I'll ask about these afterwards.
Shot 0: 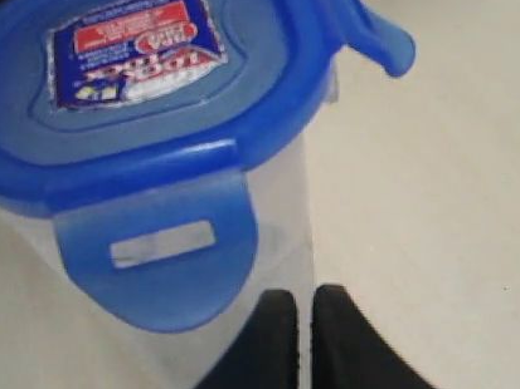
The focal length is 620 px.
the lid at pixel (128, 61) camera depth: 13 centimetres
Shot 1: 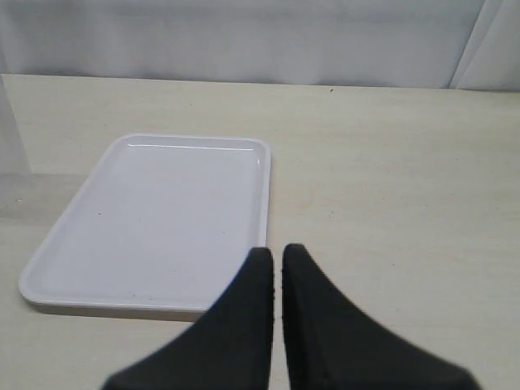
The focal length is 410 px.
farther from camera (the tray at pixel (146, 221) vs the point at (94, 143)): The point at (94, 143)
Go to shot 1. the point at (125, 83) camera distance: 70 centimetres
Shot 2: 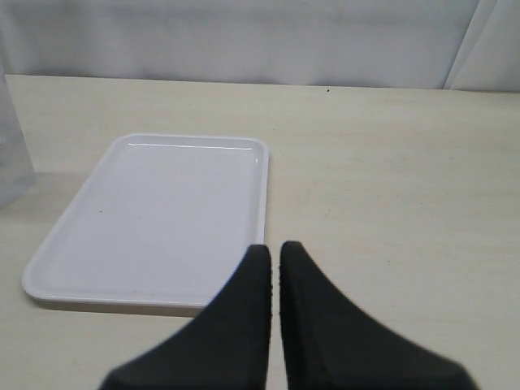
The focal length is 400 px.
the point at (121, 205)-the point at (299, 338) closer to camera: The point at (299, 338)
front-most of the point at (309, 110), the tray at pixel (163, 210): The tray at pixel (163, 210)
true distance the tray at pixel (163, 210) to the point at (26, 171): 16 centimetres
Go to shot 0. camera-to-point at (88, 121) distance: 13 centimetres
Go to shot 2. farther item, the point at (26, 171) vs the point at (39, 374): The point at (26, 171)
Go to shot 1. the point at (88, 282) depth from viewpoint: 35 centimetres
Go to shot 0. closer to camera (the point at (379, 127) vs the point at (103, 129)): The point at (103, 129)
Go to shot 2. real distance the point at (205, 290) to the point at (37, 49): 60 centimetres
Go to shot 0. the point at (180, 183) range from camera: 12 centimetres
